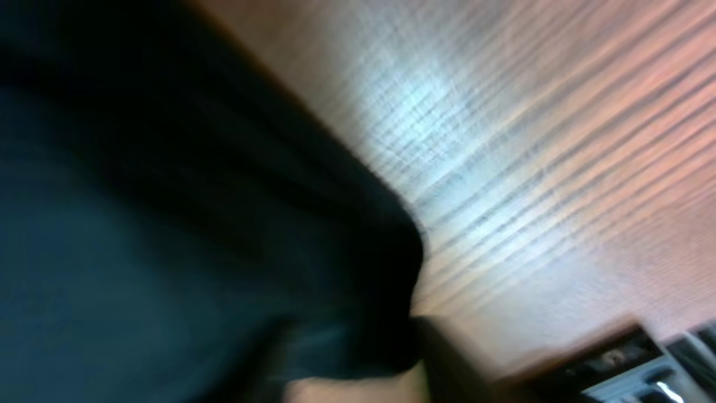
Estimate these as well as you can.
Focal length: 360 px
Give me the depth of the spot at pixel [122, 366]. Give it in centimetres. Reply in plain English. The depth of the spot at pixel [122, 366] is 12.3cm.
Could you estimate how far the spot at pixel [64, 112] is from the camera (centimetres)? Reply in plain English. The estimated depth of the spot at pixel [64, 112] from the camera is 6.9cm.
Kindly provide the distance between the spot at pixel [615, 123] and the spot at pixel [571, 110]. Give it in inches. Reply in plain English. distance from the spot at pixel [615, 123] to the spot at pixel [571, 110] is roughly 0.7in
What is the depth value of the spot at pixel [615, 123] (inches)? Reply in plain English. The depth of the spot at pixel [615, 123] is 4.0in.
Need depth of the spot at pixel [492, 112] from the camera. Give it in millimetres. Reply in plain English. In this image, the depth of the spot at pixel [492, 112] is roughly 91mm.
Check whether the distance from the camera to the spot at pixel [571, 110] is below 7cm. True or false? false
